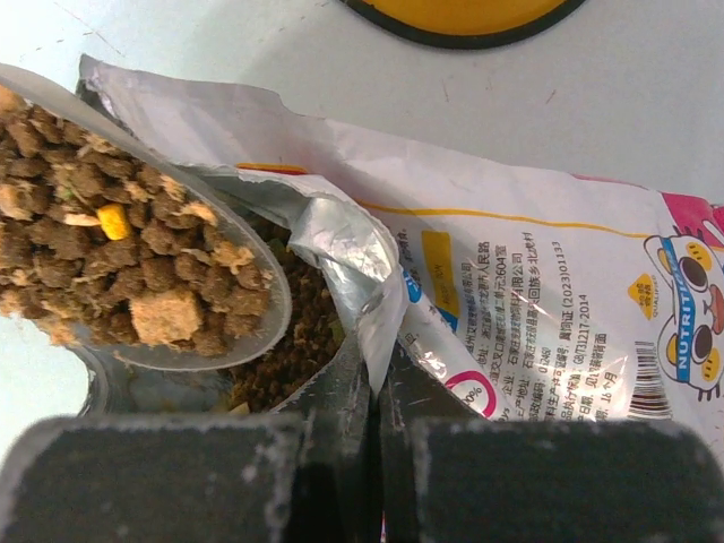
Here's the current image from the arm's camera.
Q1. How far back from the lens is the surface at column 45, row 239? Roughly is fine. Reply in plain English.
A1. The surface at column 45, row 239 has a depth from the camera of 12 cm.

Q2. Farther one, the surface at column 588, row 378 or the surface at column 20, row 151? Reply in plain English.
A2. Between the surface at column 588, row 378 and the surface at column 20, row 151, the object deeper in the scene is the surface at column 588, row 378.

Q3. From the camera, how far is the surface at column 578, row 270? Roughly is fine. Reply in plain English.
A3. The estimated depth of the surface at column 578, row 270 from the camera is 15 cm.

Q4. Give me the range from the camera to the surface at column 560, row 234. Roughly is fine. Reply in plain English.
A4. In this image, the depth of the surface at column 560, row 234 is roughly 16 cm.

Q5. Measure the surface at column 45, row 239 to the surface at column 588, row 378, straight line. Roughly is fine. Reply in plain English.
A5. The real-world distance between the surface at column 45, row 239 and the surface at column 588, row 378 is approximately 16 cm.

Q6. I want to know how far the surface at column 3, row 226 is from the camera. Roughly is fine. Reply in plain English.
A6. As far as I can tell, the surface at column 3, row 226 is 13 cm from the camera.

